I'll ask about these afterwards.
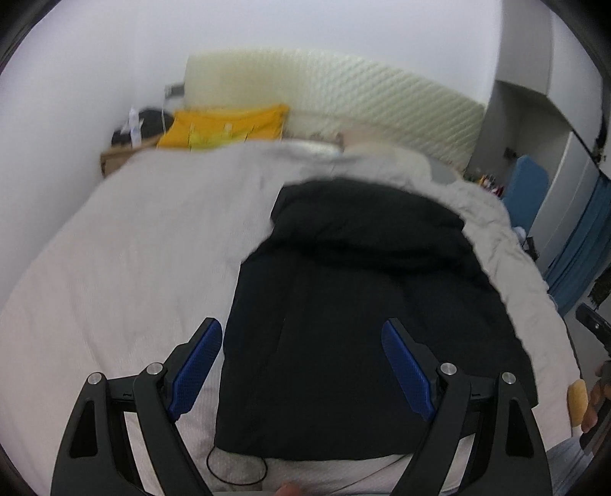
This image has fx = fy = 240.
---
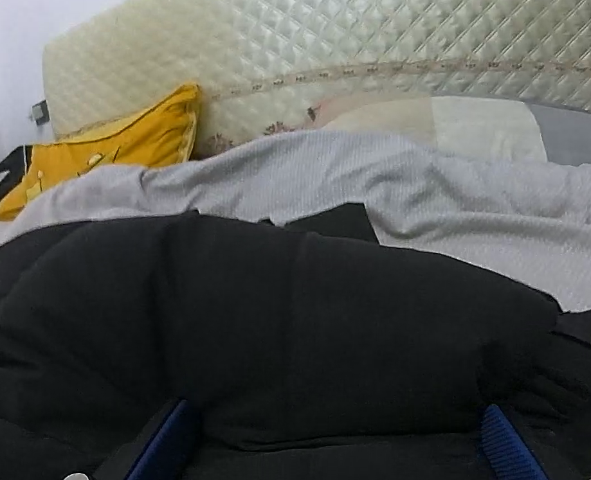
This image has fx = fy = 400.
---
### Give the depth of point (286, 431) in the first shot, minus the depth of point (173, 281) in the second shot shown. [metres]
0.08 metres

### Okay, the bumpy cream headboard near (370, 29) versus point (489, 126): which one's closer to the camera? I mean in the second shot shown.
point (489, 126)

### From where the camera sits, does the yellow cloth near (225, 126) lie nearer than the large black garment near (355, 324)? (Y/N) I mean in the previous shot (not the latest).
N

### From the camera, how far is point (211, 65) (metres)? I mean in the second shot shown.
0.93 metres

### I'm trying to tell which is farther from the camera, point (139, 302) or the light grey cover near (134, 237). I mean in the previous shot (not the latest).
the light grey cover near (134, 237)

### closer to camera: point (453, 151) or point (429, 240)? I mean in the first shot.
point (429, 240)

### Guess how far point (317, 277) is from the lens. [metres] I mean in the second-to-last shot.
0.40 metres

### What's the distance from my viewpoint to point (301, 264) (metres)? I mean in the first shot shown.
0.42 metres

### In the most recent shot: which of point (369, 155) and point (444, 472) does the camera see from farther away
point (369, 155)

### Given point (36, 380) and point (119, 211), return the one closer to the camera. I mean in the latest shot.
point (36, 380)

